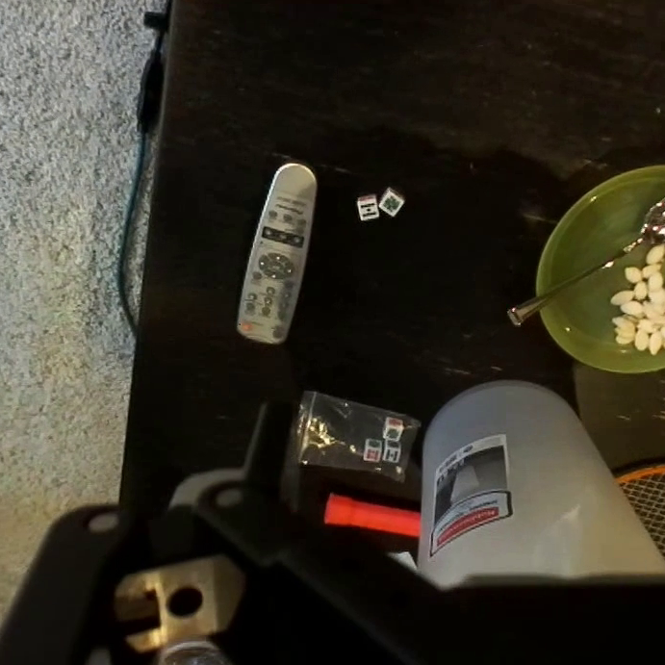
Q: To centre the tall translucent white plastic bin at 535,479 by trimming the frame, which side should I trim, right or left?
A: left
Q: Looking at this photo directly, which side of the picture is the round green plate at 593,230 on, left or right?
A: right
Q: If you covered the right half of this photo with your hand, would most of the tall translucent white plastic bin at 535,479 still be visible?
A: no
